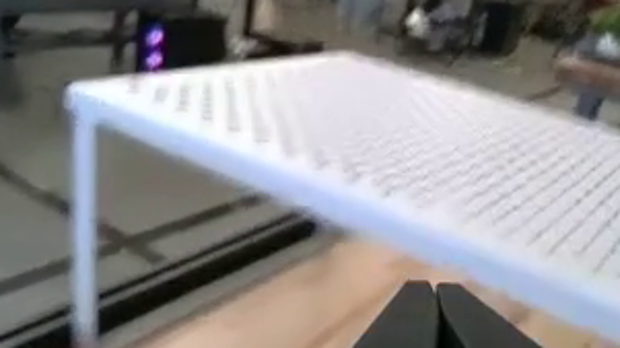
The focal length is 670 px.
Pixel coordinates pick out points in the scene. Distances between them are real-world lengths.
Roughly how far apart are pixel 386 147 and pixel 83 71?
3.830 metres

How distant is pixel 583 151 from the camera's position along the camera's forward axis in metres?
0.338

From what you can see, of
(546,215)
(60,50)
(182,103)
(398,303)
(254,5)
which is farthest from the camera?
(254,5)

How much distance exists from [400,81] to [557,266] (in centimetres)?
25.5

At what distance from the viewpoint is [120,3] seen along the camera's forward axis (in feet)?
11.677

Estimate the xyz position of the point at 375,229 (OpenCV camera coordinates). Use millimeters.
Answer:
(24, 20, 234)

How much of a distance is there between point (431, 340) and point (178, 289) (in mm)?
378

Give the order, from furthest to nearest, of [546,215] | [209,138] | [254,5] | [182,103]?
[254,5]
[182,103]
[209,138]
[546,215]

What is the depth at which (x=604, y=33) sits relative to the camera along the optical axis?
70.43 inches

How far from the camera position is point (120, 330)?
40.1cm

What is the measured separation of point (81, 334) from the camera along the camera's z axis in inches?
14.76

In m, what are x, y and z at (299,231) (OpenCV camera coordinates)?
(-0.007, 0.047, 0.540)

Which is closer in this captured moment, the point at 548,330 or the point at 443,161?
the point at 443,161

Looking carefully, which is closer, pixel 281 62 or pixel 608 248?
pixel 608 248

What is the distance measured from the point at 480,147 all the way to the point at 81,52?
4072 mm

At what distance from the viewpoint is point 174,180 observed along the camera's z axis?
2708 millimetres

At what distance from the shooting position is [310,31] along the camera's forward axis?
4.646m

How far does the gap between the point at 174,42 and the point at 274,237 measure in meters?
3.027

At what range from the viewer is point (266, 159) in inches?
10.43

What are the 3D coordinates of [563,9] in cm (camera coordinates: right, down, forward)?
(184.6, -120.0, 473.5)

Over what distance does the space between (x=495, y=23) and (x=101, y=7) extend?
8.838 feet

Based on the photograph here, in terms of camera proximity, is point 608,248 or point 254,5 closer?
point 608,248

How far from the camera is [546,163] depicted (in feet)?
1.011
